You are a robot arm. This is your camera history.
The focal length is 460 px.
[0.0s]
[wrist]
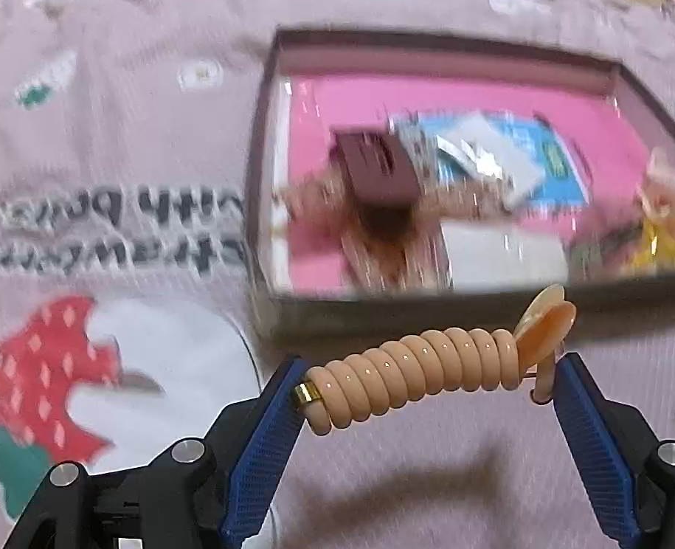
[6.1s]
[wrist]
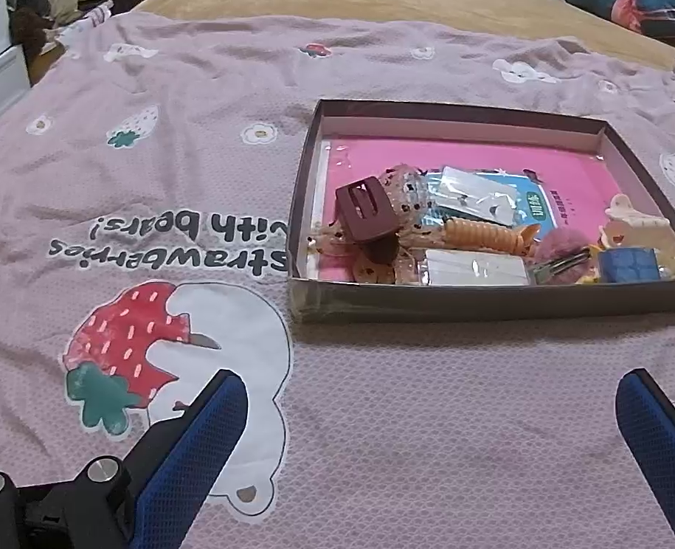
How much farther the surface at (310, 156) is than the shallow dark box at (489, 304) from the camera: 10 cm.
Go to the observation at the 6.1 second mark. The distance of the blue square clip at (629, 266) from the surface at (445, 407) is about 16 cm.
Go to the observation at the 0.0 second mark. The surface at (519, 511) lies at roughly 15 cm from the camera.
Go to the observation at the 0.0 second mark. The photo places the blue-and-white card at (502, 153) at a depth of 26 cm.
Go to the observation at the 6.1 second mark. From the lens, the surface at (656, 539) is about 16 cm away.
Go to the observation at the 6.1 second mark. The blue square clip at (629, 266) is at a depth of 26 cm.
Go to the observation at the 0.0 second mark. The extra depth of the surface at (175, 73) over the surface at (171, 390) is 12 cm.
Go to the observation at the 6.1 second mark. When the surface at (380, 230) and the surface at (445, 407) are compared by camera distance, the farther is the surface at (380, 230).
